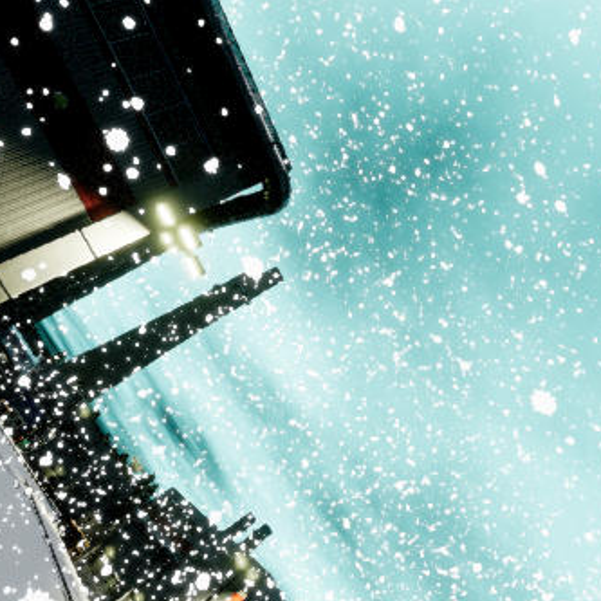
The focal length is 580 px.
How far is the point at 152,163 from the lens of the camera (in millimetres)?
18939

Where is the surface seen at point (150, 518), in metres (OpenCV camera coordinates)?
(-14.39, 21.41, 58.22)

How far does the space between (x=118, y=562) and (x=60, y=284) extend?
2956 centimetres

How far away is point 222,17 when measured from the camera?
65.2 feet

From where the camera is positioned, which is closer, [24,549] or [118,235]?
[118,235]

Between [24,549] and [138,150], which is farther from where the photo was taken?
[24,549]

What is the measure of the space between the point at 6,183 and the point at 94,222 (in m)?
2.47

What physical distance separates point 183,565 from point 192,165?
39.6m

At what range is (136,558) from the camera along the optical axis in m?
52.9

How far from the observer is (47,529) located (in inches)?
2076

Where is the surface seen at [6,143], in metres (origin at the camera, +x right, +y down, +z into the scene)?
(-8.12, -4.39, 16.99)

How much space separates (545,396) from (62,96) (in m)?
17.9

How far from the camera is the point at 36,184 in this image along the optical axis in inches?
684

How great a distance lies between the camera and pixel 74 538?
2310 inches

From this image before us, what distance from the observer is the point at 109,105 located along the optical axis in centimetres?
1829

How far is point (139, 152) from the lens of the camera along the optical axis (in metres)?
18.8

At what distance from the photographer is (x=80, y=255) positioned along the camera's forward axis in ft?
58.2

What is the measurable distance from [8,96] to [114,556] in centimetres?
4867

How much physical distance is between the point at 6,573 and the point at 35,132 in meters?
19.5

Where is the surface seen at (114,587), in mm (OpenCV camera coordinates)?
(-15455, 24277, 50497)
